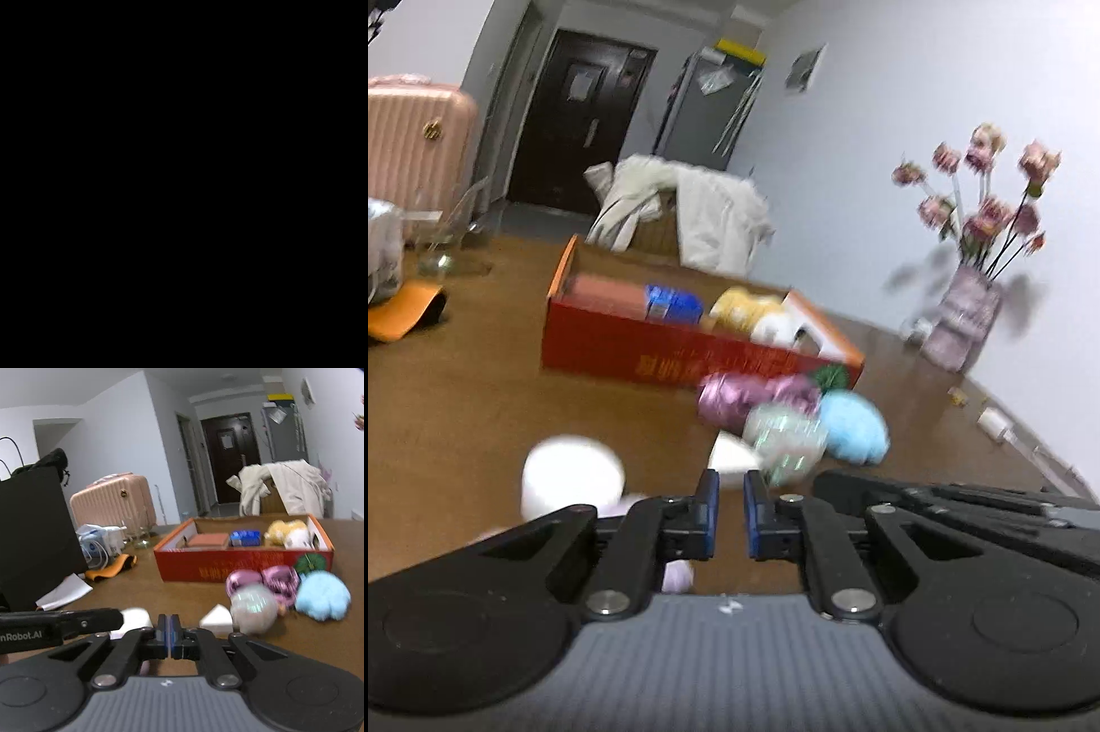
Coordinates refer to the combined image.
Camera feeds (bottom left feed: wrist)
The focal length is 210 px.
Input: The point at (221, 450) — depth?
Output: 428.9 cm
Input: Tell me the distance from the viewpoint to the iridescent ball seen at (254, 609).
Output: 22.3 cm
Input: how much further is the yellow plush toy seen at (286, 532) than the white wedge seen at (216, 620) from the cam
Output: 17.5 cm
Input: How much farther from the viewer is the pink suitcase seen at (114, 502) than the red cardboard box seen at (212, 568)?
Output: 32.5 cm
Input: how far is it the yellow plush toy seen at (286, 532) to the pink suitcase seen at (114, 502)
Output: 55.3 cm
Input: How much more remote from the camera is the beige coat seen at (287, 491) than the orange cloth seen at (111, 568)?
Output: 51.5 cm
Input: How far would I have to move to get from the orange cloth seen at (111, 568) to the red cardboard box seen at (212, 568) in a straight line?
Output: 28.8 cm
